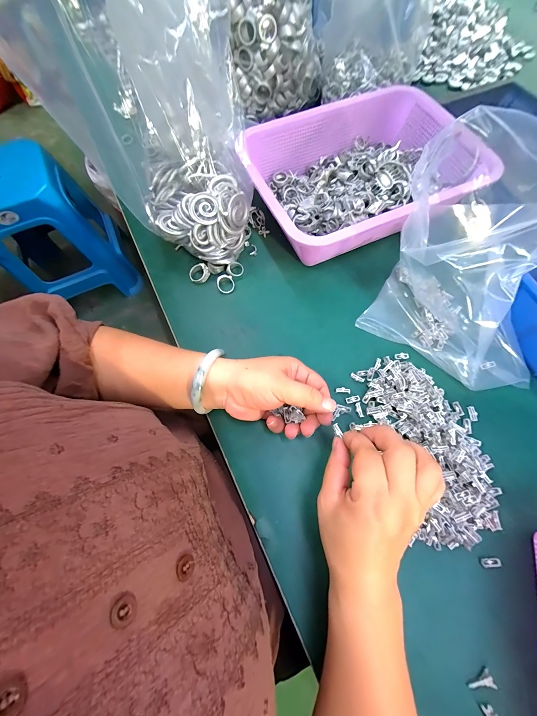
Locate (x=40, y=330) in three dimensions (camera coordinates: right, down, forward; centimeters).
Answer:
(-21.0, -2.5, 24.4)

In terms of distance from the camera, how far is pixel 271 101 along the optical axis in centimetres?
42.5

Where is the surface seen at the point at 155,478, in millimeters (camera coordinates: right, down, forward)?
(-80, 85, 190)

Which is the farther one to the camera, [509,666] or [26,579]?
[509,666]

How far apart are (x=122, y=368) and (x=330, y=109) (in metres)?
0.45

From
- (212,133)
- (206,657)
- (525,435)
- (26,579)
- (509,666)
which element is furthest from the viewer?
(212,133)

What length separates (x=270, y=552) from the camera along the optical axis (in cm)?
26.3

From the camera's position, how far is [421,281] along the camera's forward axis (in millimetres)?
350

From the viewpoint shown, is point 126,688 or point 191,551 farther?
point 191,551

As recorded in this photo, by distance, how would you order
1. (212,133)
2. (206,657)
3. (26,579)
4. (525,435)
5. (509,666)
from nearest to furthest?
(26,579) → (206,657) → (509,666) → (525,435) → (212,133)

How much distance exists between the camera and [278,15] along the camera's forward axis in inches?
13.83

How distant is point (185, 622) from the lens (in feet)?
0.52

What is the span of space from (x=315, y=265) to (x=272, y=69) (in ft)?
1.00

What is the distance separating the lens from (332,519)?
0.20 meters

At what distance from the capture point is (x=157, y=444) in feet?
0.70

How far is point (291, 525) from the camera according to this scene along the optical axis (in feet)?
0.88

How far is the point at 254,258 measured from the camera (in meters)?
0.38

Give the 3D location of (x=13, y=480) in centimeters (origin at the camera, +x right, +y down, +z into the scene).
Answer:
(-13.2, 6.3, 13.9)

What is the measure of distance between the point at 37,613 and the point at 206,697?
9.7 cm

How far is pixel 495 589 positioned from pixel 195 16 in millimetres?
561

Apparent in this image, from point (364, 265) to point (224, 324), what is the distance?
213mm

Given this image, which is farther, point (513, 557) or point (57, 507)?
point (513, 557)

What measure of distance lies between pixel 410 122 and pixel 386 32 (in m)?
0.13
